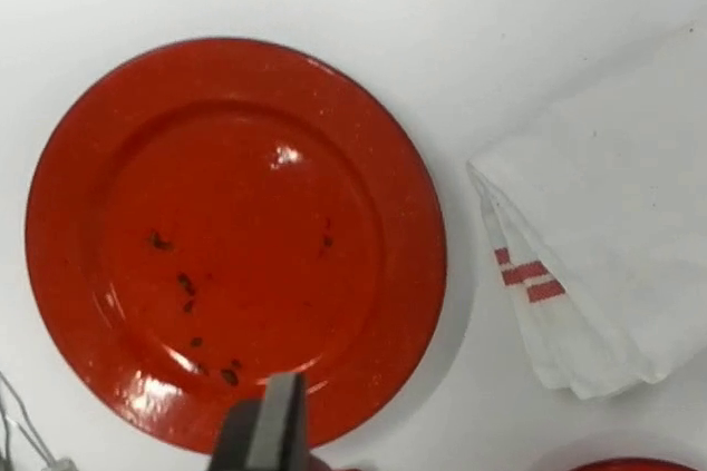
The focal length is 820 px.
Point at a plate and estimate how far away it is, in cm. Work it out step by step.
Location: (250, 209)
Edges: (26, 256), (444, 231)
Size in the image = sqrt((444 - 26)^2 + (256 - 231)^2) = 419 px
Actual size: about 26.4 cm
Distance = focal length * actual size / size in the image = 820 * 26.4 / 419 = 51.7 cm
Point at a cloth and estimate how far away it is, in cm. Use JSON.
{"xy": [646, 209], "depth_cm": 49.2}
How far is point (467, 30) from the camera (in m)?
0.478
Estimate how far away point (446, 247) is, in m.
0.505
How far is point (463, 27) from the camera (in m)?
0.478
